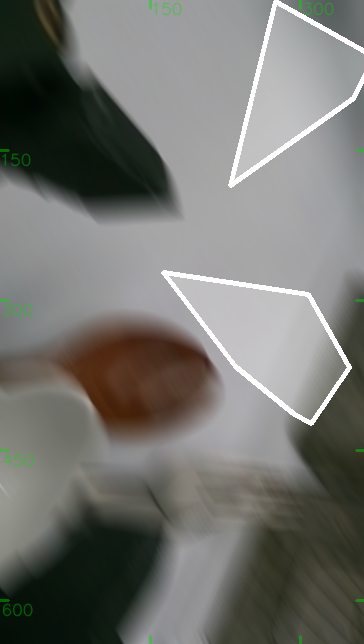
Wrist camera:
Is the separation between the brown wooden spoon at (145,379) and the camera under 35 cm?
yes
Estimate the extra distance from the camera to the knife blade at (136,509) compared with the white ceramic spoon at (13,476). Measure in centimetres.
4.0 cm
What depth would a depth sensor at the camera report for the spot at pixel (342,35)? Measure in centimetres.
34.8 cm
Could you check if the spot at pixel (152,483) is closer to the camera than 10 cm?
no
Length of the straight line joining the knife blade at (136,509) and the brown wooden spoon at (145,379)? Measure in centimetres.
5.1 cm
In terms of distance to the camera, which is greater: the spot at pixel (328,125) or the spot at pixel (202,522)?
the spot at pixel (328,125)
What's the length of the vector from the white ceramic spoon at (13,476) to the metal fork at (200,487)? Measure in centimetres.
8.5 cm
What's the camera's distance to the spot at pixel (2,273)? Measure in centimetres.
13.2 cm
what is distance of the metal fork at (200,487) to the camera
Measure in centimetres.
16.9 cm
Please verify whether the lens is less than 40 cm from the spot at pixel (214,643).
yes
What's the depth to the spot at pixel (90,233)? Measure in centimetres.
15.7 cm
